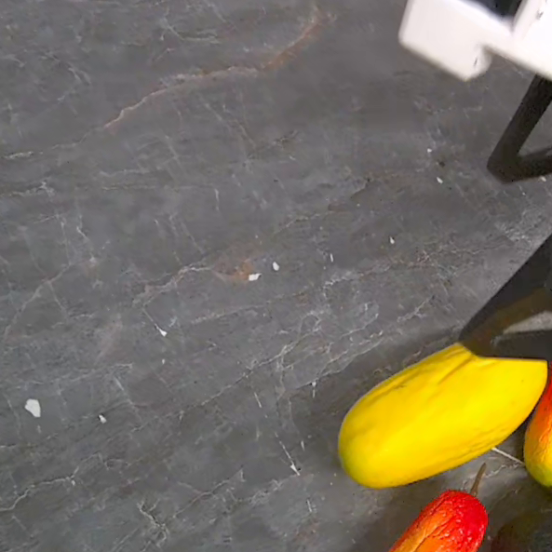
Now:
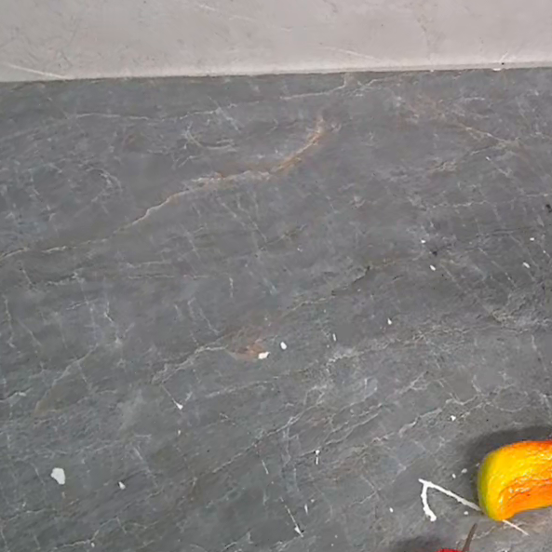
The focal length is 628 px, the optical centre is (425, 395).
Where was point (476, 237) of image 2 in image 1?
[487, 146]
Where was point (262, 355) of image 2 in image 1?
[253, 276]
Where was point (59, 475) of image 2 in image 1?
[33, 407]
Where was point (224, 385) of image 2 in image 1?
[212, 310]
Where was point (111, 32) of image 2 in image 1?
out of view
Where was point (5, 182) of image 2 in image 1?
out of view
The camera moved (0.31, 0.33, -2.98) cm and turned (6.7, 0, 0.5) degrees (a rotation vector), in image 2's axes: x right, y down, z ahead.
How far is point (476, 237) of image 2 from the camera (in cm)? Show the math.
Match in image 1: (487, 146)
Lens distortion: small, but non-square pixels can throw off triangulation
Depth: about 47.9 cm
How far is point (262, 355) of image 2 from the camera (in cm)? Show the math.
Match in image 1: (253, 276)
Lens distortion: small, but non-square pixels can throw off triangulation
Depth: about 40.0 cm
